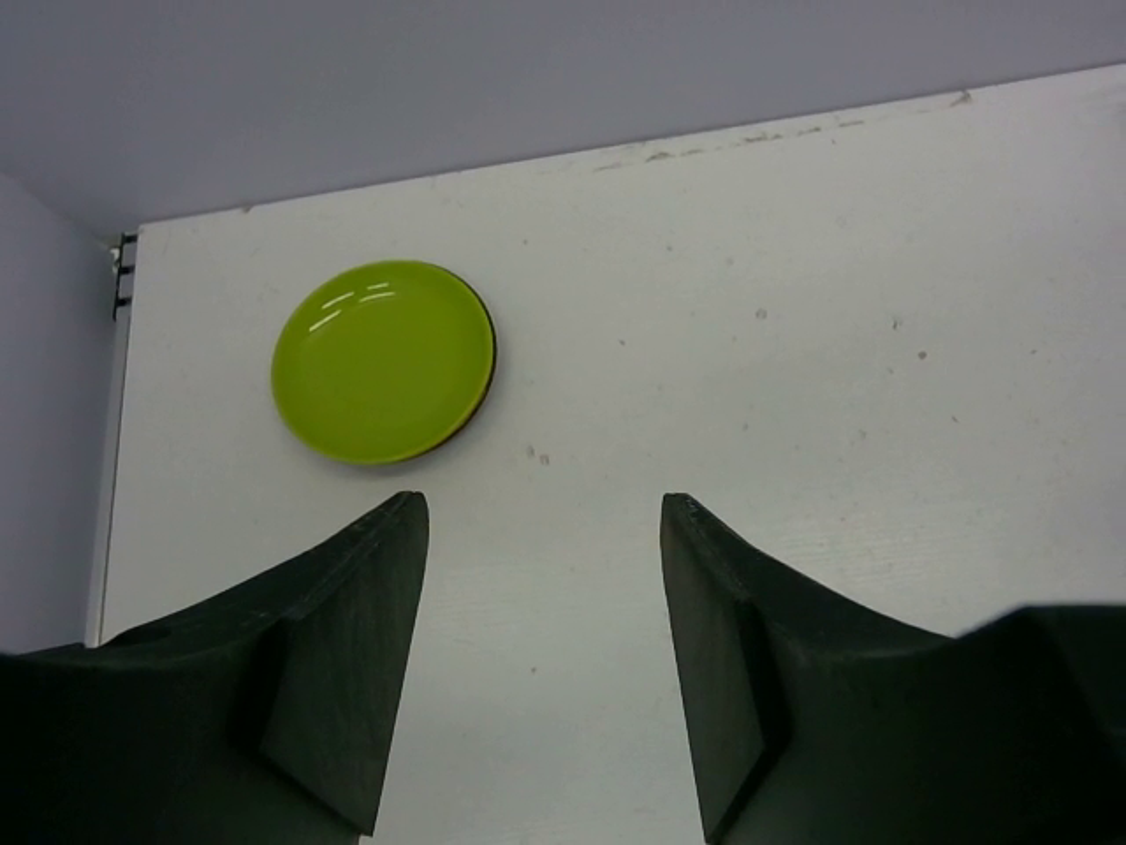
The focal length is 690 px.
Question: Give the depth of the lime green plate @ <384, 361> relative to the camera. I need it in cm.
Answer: ~47.3 cm

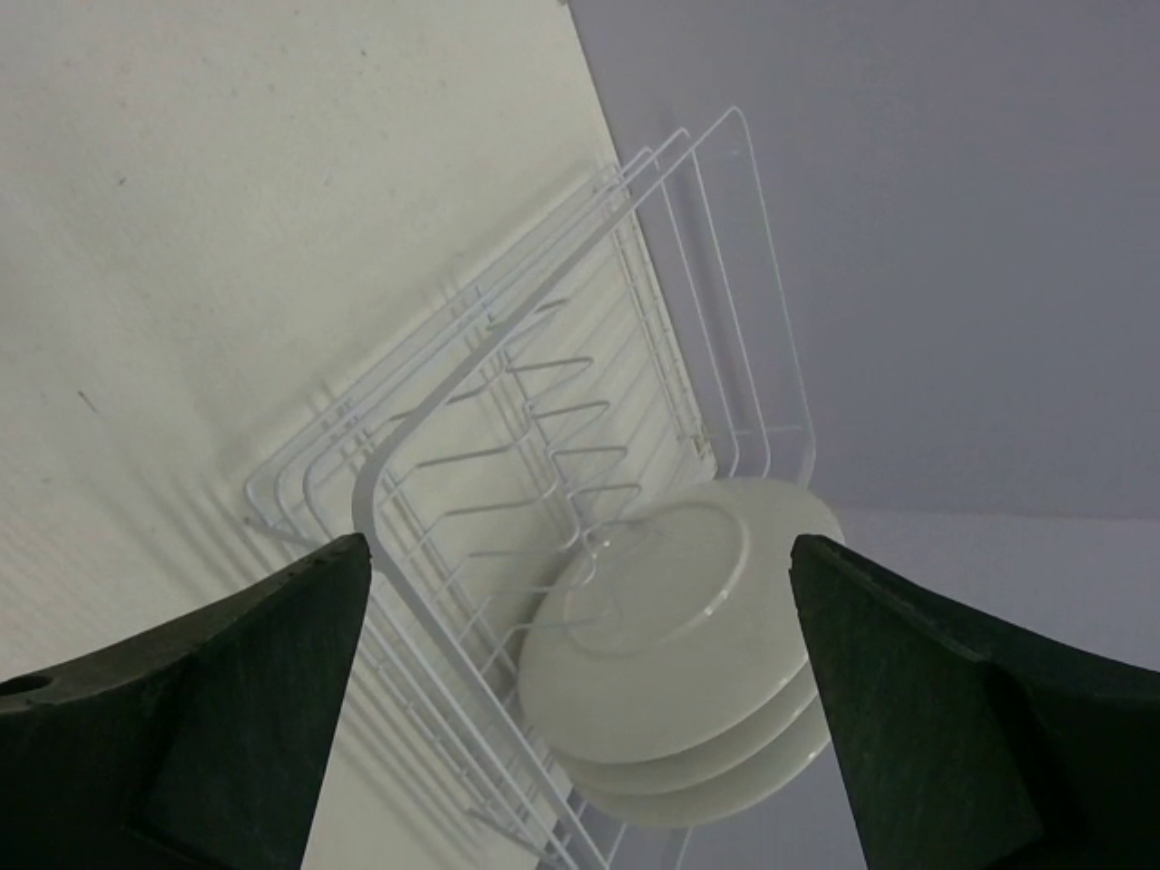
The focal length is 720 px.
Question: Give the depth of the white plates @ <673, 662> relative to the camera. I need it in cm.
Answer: ~33.9 cm

